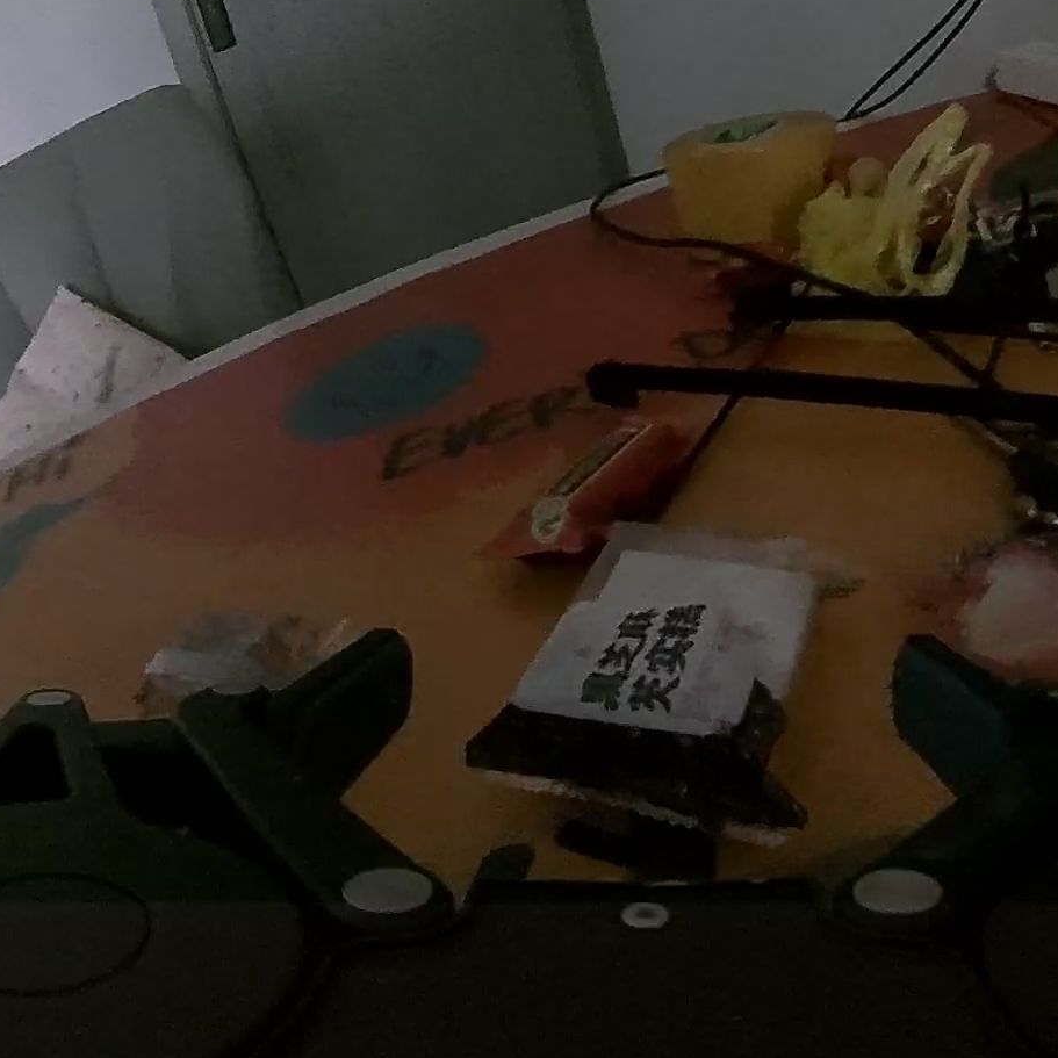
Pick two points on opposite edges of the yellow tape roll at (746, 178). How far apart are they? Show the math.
True size ≈ 6.8 cm
Edge pixels: (670, 180), (825, 180)
Apparent size = 825 - 670 = 155 px
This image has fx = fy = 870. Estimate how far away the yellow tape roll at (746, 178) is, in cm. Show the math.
Depth = focal length * true size / apparent size = 870 * 6.8 / 155 = 38.2 cm
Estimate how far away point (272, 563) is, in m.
0.27
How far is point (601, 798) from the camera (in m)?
0.15
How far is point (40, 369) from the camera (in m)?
0.83
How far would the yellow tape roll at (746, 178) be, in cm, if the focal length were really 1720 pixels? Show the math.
Depth = focal length * true size / apparent size = 1720 * 6.8 / 155 = 75.5 cm
